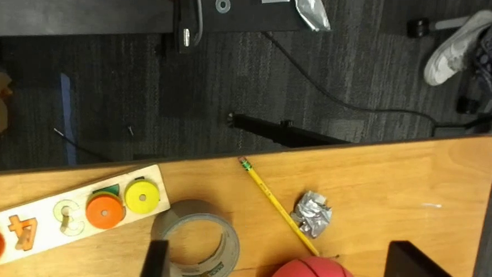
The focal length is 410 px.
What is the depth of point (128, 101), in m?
1.388
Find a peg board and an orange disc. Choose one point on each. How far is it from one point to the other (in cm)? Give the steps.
Peg board: at (49, 237), depth ≈ 42.3 cm
Orange disc: at (105, 209), depth ≈ 40.4 cm
Offset in the image plane ≈ 7.0 cm
Depth offset = 42.3 - 40.4 = 1.9 cm
Straight-line distance = √(offset in the image plane² + depth offset²) = √(7.0² + 1.9²) = 7.3 cm
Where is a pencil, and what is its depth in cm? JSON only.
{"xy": [243, 161], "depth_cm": 45.4}
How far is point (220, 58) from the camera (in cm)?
141.8
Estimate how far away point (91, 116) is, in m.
1.374
